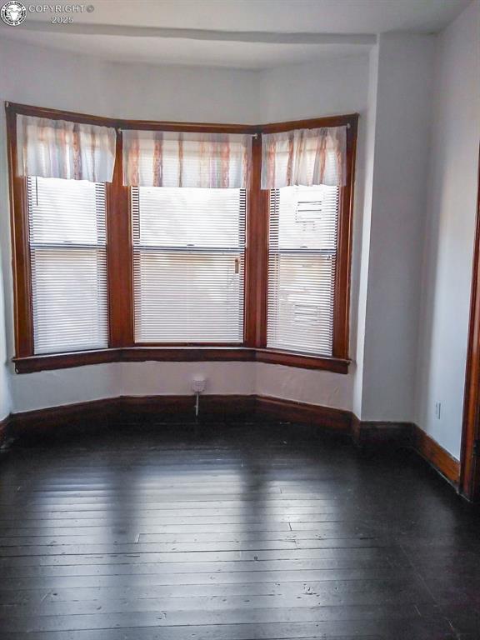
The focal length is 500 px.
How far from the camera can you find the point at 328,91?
3.69 metres

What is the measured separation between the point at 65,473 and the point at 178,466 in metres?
0.71

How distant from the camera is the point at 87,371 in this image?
3.98 meters

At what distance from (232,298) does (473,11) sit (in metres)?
2.48

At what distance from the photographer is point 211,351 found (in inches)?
164

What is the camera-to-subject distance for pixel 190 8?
9.80 ft

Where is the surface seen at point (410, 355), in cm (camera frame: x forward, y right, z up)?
(353, 120, -25)

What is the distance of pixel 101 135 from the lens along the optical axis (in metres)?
3.77

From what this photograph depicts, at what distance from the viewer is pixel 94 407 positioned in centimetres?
401

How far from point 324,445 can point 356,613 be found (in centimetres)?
172

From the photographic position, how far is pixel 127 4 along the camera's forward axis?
294 cm

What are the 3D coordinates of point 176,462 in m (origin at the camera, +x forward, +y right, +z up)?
(3.34, -0.42, -0.95)

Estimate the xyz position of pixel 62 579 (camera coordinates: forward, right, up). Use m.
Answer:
(2.14, -0.76, -1.11)

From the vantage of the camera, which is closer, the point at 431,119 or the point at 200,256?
the point at 431,119

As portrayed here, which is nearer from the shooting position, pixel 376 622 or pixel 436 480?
pixel 376 622

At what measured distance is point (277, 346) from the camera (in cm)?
412

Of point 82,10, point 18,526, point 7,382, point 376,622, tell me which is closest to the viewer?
point 376,622

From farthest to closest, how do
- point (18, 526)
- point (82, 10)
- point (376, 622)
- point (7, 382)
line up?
point (7, 382) > point (82, 10) > point (18, 526) > point (376, 622)

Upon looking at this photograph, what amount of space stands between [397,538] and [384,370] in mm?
1317

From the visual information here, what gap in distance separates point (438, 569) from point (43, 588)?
1.71 m

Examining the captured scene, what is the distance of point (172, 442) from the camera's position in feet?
12.1

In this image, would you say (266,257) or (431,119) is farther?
(266,257)

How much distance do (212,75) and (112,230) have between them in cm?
142
